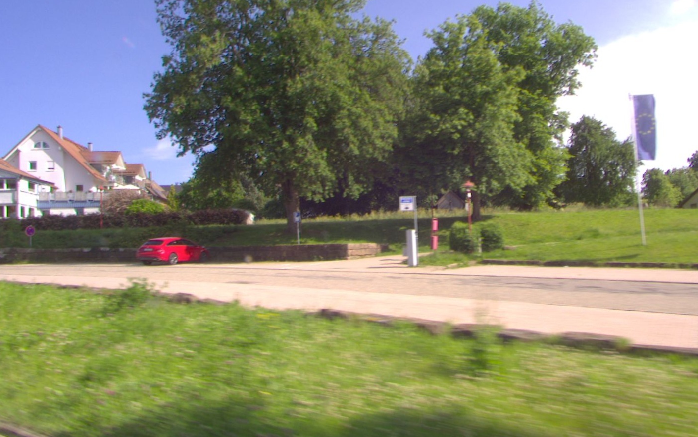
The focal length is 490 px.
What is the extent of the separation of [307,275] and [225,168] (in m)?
16.4

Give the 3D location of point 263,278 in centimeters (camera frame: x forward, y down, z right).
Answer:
(1765, 207, -302)

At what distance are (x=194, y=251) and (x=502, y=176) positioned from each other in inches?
755

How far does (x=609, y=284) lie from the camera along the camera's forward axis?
14.0m

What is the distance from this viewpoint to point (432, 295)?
12547 millimetres

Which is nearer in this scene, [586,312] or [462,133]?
[586,312]

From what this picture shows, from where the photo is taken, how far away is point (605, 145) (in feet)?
217

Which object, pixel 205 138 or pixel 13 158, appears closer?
pixel 205 138

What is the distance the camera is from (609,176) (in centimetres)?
6370

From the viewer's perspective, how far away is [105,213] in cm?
4739

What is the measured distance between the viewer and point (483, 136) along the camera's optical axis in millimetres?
30198

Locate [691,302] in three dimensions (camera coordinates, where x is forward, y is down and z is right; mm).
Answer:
(10349, 1853, 7826)

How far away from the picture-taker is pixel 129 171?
266ft

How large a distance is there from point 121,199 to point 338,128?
31.9m

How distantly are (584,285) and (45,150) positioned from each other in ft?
238

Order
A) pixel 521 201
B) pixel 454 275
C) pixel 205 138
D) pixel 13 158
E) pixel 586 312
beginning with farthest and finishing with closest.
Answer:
pixel 13 158
pixel 521 201
pixel 205 138
pixel 454 275
pixel 586 312

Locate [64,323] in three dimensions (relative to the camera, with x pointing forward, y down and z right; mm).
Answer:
(6917, 1363, -3791)

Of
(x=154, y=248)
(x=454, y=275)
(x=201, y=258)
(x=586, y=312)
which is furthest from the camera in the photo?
(x=201, y=258)

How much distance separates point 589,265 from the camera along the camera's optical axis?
66.3ft

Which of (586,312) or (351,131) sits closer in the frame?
(586,312)

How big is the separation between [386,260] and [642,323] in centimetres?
1756

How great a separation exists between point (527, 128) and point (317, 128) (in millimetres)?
27566

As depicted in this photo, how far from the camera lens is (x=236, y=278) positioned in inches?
711
